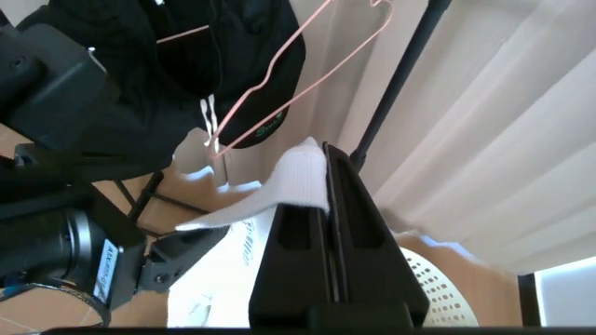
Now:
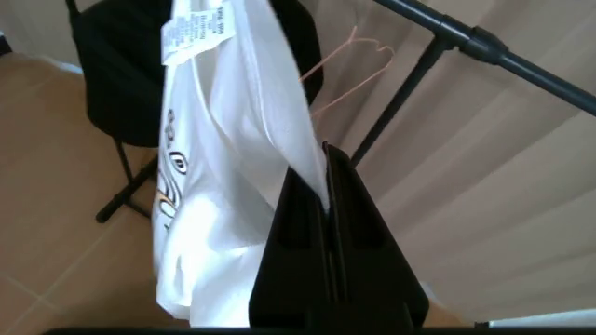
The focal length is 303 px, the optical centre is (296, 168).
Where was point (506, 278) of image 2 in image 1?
[544, 229]
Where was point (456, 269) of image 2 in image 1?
[489, 229]
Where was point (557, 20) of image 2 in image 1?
out of view
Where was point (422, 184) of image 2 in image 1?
[439, 148]
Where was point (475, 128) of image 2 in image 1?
[492, 76]
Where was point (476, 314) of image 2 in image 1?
[518, 267]
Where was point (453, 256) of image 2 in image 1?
[483, 216]
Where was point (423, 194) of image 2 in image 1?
[442, 159]
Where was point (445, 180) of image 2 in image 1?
[465, 139]
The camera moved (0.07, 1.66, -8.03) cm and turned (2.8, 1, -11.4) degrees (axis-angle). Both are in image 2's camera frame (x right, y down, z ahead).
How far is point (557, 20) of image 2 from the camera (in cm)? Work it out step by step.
In image 1: out of view, so can't triangulate
Depth by eye ≈ 52.6 cm
